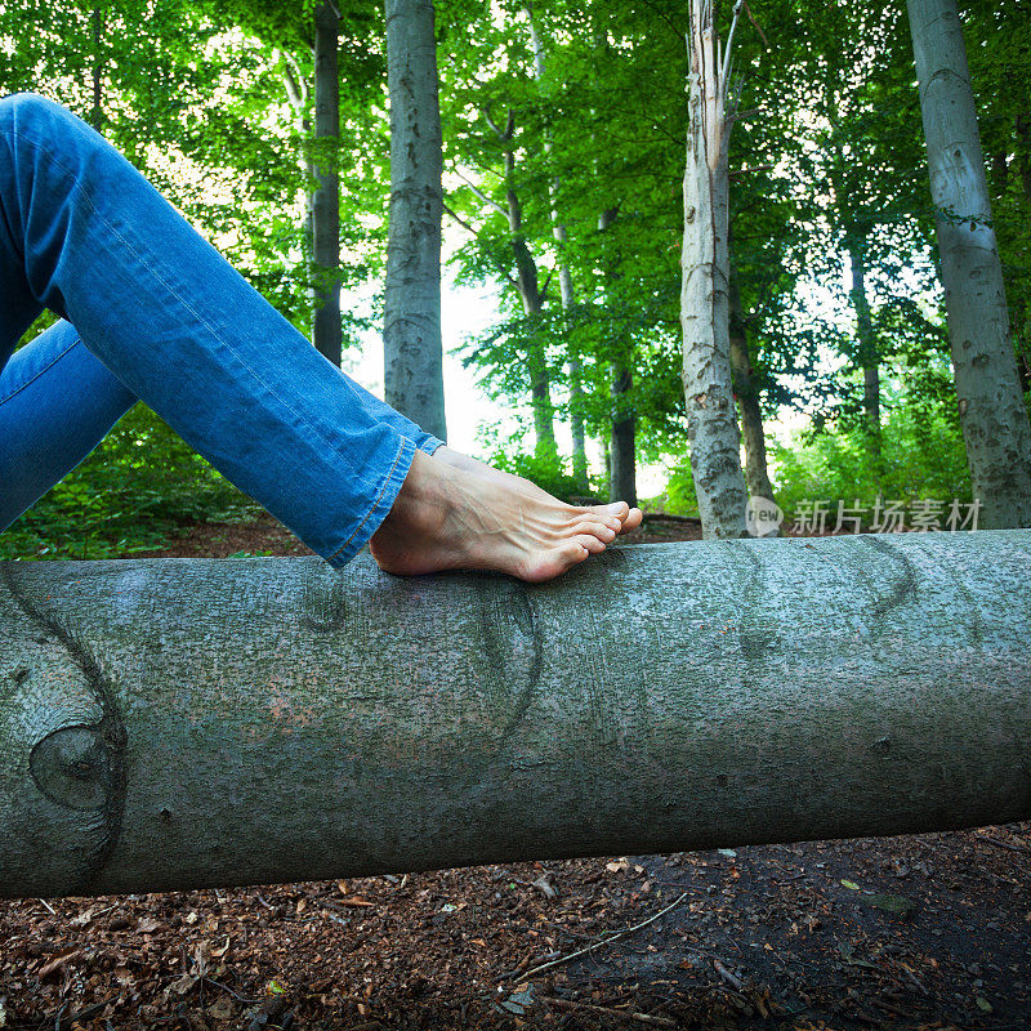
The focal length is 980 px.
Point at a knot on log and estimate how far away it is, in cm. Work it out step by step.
Pixel: (75, 767)
Endpoints: (35, 746), (115, 788)
Span in the image = √((115 − 35)² + (788 − 746)²) = 90 px
Real span ≈ 8.5 cm
Depth = focal length × real span ÷ span in the image = 980 × 8.5 ÷ 90 = 92.6 cm
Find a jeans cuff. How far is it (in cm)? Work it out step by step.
Pixel: (376, 507)
Endpoints: (338, 568), (414, 445)
Span in the image = √((414 − 338)² + (568 − 445)²) = 145 px
Real span ≈ 15.0 cm
Depth = focal length × real span ÷ span in the image = 980 × 15.0 ÷ 145 = 101.4 cm
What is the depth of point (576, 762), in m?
0.98
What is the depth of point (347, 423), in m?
1.00
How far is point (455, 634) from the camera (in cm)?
101.0
